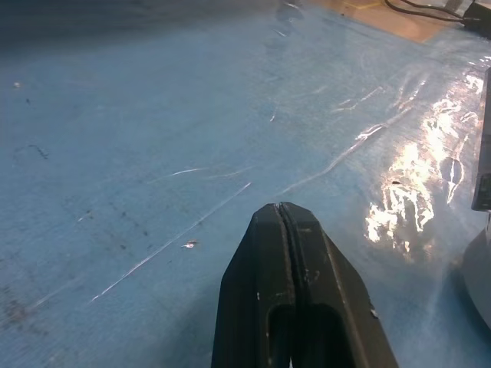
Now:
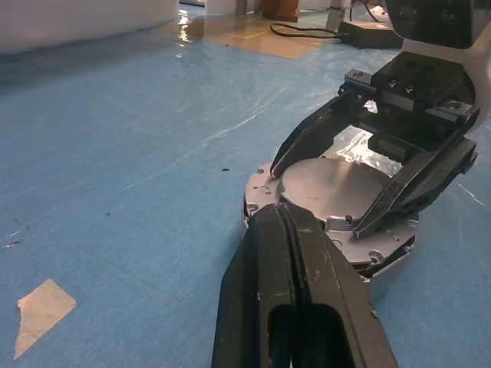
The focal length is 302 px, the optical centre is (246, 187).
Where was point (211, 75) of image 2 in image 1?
[338, 51]
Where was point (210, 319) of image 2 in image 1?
out of view
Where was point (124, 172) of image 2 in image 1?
[284, 164]
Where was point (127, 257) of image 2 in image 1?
hidden
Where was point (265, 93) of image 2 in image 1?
[403, 84]
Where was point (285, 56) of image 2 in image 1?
[410, 38]
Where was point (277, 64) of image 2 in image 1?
[405, 47]
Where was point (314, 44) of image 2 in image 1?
[436, 27]
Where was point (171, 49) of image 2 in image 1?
[285, 10]
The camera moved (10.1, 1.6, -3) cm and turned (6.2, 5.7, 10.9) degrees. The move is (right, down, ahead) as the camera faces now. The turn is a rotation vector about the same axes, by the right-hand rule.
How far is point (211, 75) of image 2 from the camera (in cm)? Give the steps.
Match in image 1: (338, 51)
Lens distortion: small
Without the rotation = (338, 51) rotated by (-6.2, -5.7, -10.9) degrees = (281, 80)
Shift in x = 281 - 211 = 70 px
Pixels from centre = 281 - 246 = 35 px
Depth = (focal length * move right - pixels from centre * move ahead) / shift = (302 * 10.1 - 35 * (-3)) / 70 = (3050.2 - (-105)) / 70 = 3155.2 / 70 = 45.1 cm
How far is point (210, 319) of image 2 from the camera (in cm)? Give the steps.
Match in image 1: out of view, so can't triangulate
Depth by eye ≈ 14.9 cm
